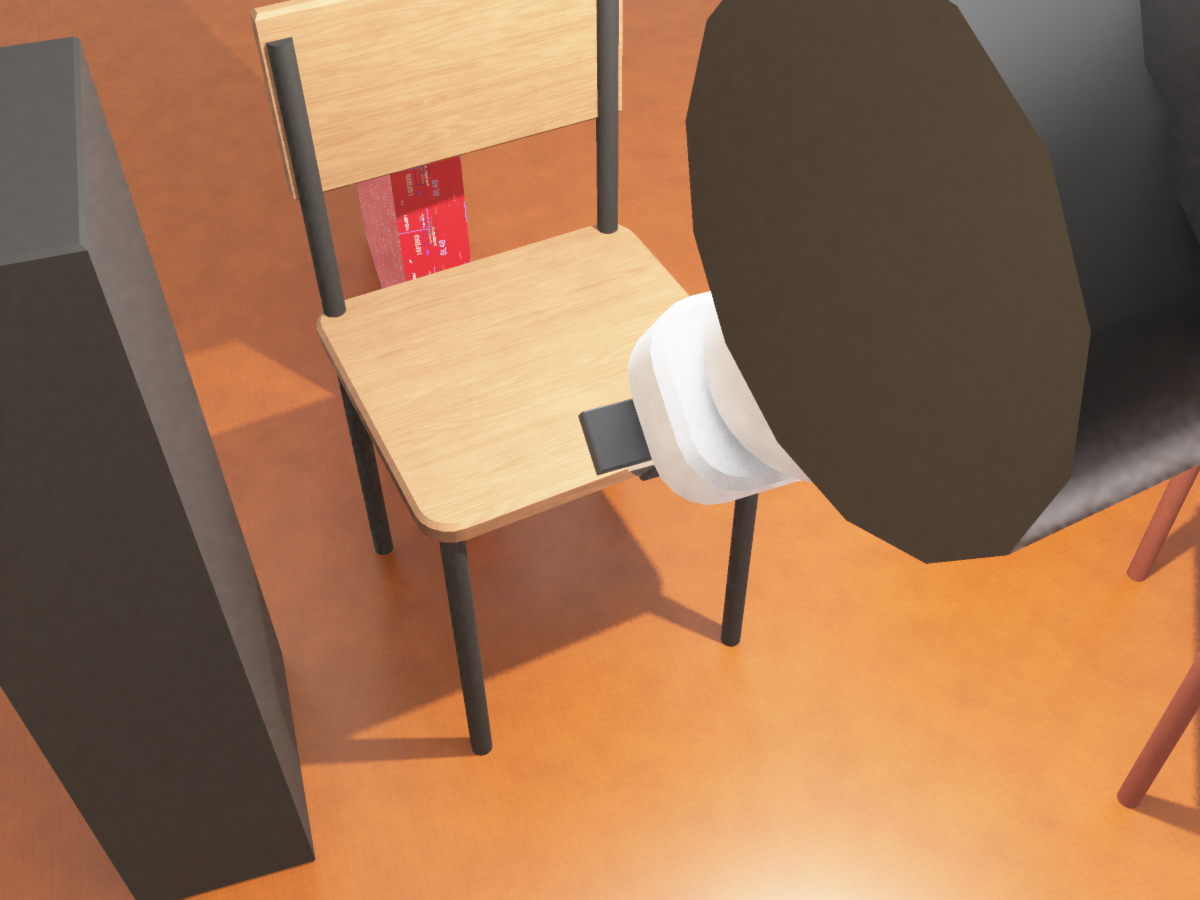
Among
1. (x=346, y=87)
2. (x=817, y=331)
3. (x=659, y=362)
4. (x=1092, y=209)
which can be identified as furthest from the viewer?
(x=346, y=87)

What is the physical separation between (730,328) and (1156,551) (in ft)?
5.648

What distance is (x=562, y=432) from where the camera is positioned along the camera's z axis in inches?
54.42

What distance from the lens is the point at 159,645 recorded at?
3.800 feet

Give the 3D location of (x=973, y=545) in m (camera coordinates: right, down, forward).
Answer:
(0.055, 0.014, 0.182)

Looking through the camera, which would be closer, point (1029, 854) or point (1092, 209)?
point (1092, 209)

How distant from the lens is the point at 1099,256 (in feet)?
0.474

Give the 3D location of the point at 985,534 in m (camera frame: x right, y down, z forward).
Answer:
(0.056, 0.012, 0.178)

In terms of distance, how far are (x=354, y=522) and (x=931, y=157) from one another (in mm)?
1797

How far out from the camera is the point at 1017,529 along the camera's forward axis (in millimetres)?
171

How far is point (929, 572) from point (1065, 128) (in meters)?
1.749

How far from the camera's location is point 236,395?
210.2 cm

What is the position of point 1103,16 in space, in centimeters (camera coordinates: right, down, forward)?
(6.1, -5.3, 15.0)

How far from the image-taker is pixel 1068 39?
14.8cm

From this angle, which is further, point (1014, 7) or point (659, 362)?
point (659, 362)

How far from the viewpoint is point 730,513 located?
190.8 cm

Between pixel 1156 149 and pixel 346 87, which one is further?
pixel 346 87

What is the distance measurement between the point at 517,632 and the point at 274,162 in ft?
4.393

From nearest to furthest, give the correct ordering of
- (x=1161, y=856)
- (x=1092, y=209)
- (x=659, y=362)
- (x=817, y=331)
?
(x=1092, y=209)
(x=817, y=331)
(x=659, y=362)
(x=1161, y=856)

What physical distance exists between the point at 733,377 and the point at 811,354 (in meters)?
0.082

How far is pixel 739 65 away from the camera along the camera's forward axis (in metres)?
0.194

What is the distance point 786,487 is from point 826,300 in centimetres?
177.1

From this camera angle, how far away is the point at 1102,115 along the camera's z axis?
14.5cm
